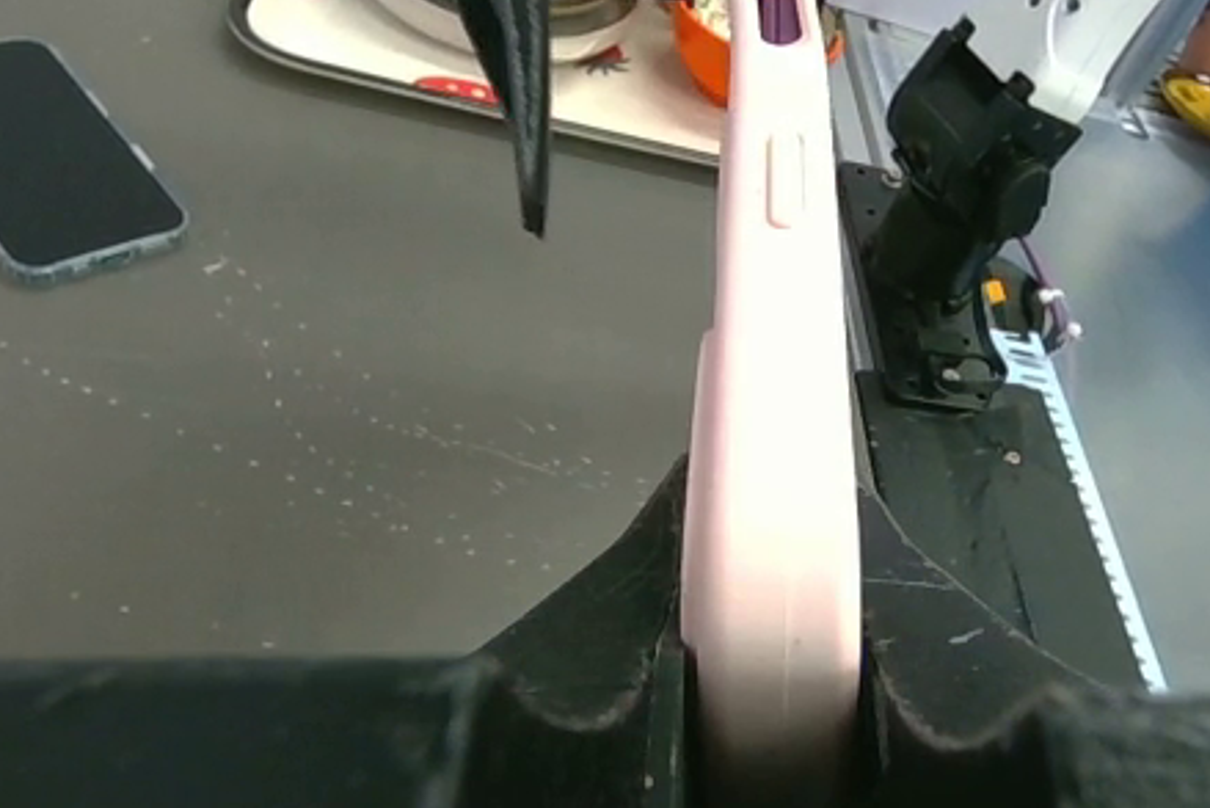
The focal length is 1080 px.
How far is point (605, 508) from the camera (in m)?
0.458
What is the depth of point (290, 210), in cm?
51.1
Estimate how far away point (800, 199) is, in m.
0.106
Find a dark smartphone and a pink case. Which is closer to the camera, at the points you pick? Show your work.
Dark smartphone: pixel (64, 199), depth ≈ 46.0 cm
Pink case: pixel (767, 599), depth ≈ 7.7 cm
Depths: 7.7 < 46.0
Closer: pink case
